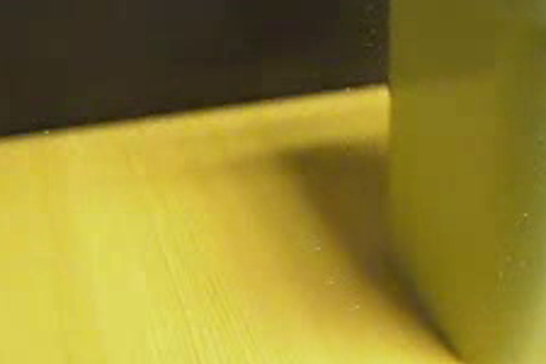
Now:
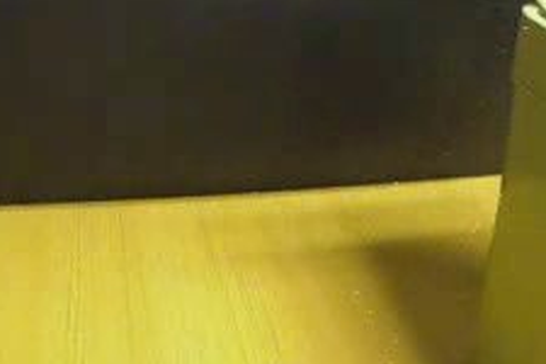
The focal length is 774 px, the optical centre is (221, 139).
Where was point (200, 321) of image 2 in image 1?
[121, 237]
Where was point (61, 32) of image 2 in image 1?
out of view
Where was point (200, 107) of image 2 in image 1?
[104, 35]
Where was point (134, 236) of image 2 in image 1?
[55, 169]
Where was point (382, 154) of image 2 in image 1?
[289, 70]
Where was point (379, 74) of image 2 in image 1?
out of view
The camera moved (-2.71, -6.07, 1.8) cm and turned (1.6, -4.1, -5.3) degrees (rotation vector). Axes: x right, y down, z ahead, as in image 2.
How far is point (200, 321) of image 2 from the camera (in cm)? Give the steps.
In image 1: (121, 237)
Lens distortion: too large to triangulate
Depth ≈ 58.2 cm
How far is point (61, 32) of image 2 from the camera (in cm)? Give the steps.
In image 1: out of view, so can't triangulate
Depth ≈ 59.7 cm
